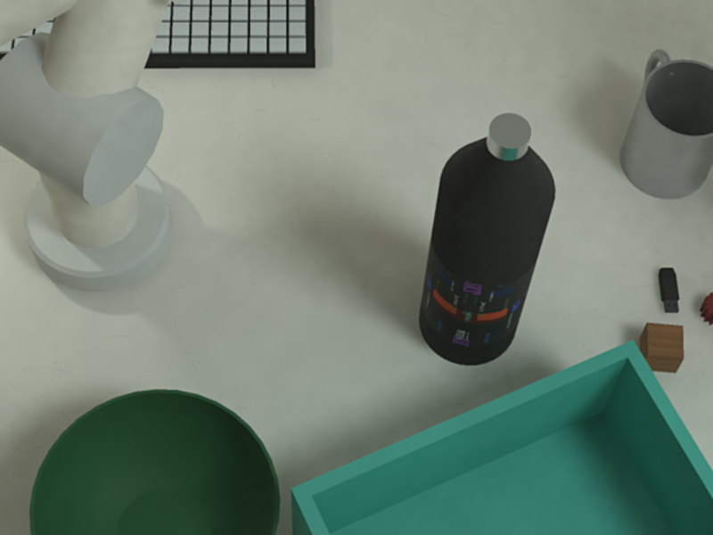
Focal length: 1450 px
Operator: Please report the distance between the lens and the bottle at (485, 243). (Unit: m) Return JSON.
Robot: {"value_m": 1.08}
Operator: Please report the distance between the lens and the plug at (668, 289). (Unit: m) Return JSON.
Robot: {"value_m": 1.31}
Operator: Please report the distance between the lens and the block at (662, 346). (Unit: m) Return JSON.
Robot: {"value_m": 1.26}
Operator: Please report the distance between the lens and the mug at (680, 111). (Unit: m) Return JSON.
Robot: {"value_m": 1.38}
Operator: Please report the distance between the lens and pixel (624, 443). (Unit: m) Return JSON.
Robot: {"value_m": 1.24}
Operator: Please report the distance between the lens and pixel (39, 316). (Unit: m) Return JSON.
Robot: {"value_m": 1.29}
Operator: What distance separates pixel (59, 236) from the camera, in m? Return JSON.
Robot: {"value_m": 1.29}
Operator: What distance is pixel (666, 298) from the camera at, in m? Return JSON.
Robot: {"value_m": 1.31}
